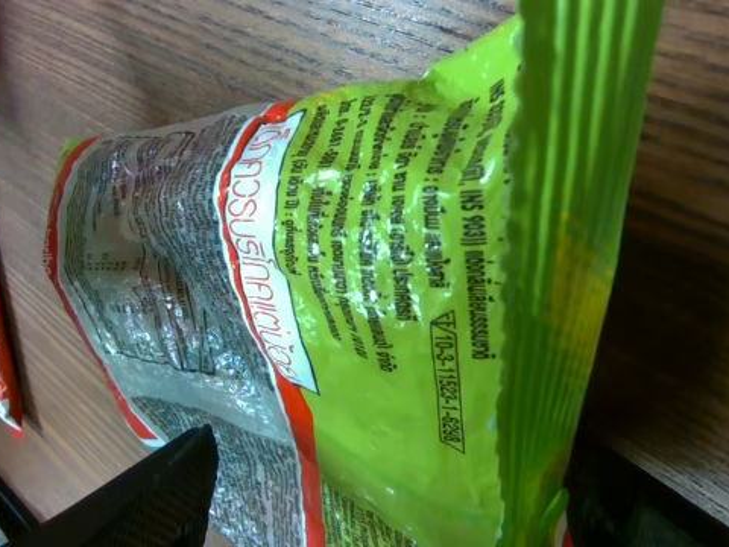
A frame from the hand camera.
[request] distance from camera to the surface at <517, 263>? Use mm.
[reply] 55 mm
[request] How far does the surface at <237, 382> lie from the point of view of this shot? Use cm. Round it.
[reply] 10 cm
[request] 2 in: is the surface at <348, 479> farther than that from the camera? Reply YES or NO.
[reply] YES
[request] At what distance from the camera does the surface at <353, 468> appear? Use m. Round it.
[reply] 0.08 m
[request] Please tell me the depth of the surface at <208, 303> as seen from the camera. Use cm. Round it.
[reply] 9 cm
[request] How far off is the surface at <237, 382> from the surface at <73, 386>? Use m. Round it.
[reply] 0.19 m
